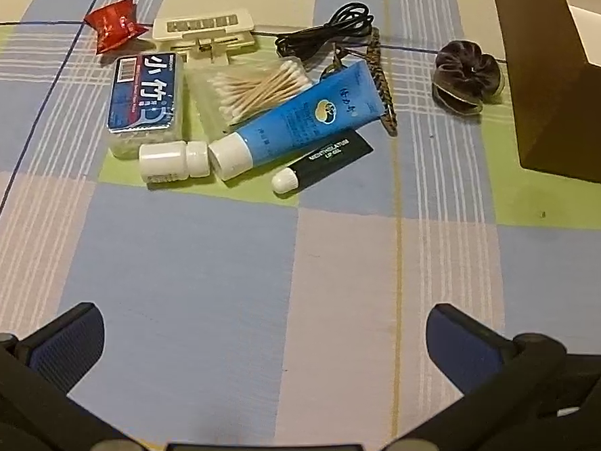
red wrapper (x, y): [114, 26]
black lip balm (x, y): [323, 162]
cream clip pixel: [204, 30]
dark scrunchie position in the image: [468, 77]
